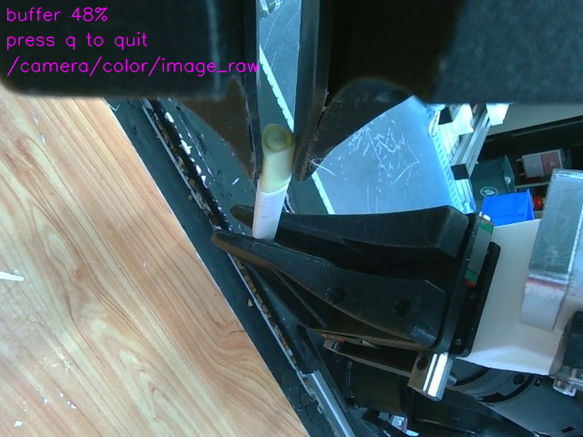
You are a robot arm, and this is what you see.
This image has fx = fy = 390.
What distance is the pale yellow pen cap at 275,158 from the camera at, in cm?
12.8
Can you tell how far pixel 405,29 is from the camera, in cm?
4.4
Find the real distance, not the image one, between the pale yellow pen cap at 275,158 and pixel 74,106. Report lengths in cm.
15.4
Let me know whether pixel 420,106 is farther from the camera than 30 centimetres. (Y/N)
Y
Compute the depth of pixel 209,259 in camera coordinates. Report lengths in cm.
28.7
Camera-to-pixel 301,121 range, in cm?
10.6
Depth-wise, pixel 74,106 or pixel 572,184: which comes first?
pixel 572,184
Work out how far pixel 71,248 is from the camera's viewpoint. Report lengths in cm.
20.6
